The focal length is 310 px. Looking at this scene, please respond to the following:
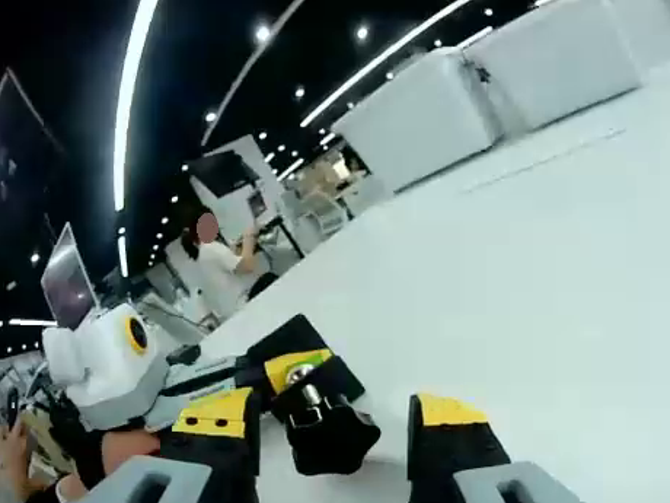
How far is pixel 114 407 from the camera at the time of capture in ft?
0.413

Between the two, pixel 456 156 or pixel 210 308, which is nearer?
pixel 456 156

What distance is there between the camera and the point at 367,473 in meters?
0.108

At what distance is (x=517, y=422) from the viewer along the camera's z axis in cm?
8.9

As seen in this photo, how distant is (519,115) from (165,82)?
349.6 centimetres

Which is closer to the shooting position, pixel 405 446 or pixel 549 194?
pixel 405 446

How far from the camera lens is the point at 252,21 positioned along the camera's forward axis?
2.510 m

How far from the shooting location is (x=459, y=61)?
1.986 ft

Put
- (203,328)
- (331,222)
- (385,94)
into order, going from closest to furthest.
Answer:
(385,94) < (203,328) < (331,222)

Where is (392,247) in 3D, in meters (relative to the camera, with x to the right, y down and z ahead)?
(0.080, -0.006, 0.420)

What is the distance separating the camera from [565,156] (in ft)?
0.987

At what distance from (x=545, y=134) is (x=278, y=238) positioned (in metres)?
2.068

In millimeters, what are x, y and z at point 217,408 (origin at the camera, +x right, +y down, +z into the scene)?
(-38, 52, 86)

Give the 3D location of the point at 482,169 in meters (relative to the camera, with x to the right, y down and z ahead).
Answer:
(0.277, -0.152, 0.515)

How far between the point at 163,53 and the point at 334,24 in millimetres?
2252

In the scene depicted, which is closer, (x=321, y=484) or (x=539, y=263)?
(x=321, y=484)

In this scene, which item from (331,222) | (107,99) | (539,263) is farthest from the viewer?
(331,222)

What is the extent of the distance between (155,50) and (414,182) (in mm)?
2929

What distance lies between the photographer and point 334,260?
1.855 ft

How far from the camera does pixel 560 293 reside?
0.438 ft

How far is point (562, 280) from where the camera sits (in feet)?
0.459

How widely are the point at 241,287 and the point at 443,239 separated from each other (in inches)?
63.67

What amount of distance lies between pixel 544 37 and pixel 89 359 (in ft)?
2.662
